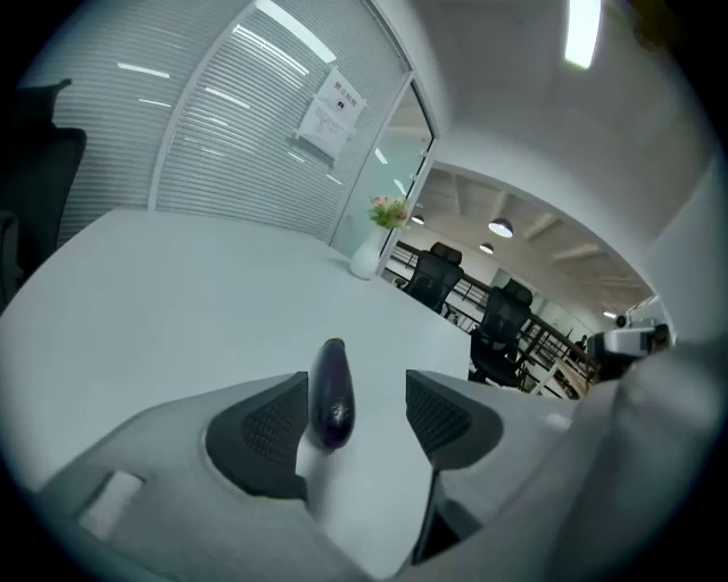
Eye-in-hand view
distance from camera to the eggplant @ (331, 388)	0.140 metres
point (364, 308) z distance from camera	0.429 metres
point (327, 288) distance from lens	0.449 metres
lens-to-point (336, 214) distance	1.210 metres
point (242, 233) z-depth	0.558 metres
